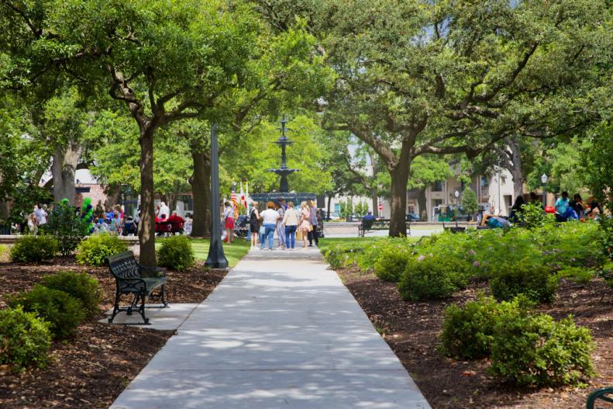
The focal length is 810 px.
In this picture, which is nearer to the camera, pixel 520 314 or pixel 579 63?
pixel 520 314

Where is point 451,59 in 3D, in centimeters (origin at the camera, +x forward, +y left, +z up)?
(2467, -440, 440)

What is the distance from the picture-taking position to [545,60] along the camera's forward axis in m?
25.4

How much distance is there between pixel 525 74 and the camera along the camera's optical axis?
85.4 ft

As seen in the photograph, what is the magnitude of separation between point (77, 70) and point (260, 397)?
11.0 m

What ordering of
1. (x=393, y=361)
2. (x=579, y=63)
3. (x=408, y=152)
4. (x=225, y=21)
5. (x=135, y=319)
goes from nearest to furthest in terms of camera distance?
(x=393, y=361) < (x=135, y=319) < (x=225, y=21) < (x=579, y=63) < (x=408, y=152)

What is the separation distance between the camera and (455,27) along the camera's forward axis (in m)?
25.6

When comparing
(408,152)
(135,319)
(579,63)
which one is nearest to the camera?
(135,319)

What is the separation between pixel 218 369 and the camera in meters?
7.80

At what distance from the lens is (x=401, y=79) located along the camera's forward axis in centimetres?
2661

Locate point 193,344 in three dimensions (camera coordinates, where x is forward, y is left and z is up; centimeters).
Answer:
(923, 128, -158)

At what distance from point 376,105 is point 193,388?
68.5 ft

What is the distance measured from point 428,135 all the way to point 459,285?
2042 cm

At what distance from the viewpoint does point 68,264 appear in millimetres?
18250

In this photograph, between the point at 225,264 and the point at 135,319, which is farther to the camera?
the point at 225,264

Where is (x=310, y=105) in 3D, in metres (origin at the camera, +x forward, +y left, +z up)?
(27.66, -0.13, 3.37)

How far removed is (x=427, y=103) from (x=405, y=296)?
44.2ft

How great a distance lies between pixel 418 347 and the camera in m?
8.97

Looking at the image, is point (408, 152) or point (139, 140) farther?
point (408, 152)

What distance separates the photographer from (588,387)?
6.32m

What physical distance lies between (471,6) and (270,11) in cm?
622

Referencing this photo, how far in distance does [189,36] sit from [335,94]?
13049 millimetres

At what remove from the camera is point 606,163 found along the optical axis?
9266mm
